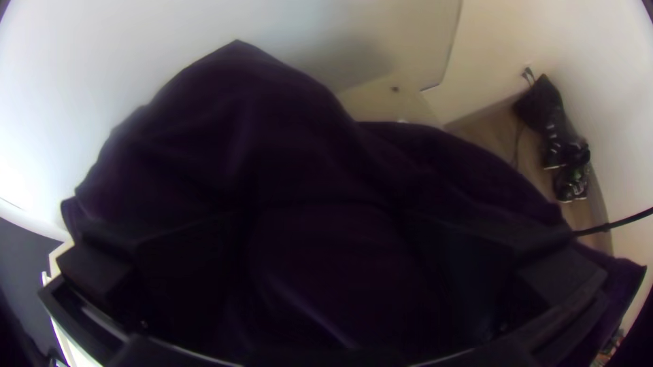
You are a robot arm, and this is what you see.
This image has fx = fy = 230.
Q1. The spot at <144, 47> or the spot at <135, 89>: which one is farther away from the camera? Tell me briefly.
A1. The spot at <135, 89>, by depth.

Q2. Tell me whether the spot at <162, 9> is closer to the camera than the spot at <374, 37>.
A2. yes

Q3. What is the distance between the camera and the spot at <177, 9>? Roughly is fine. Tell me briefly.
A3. Maybe 9 inches.

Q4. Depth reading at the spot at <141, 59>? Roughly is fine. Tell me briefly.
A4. Its depth is about 10 inches.

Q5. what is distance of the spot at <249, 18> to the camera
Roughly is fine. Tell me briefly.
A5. Roughly 11 inches.

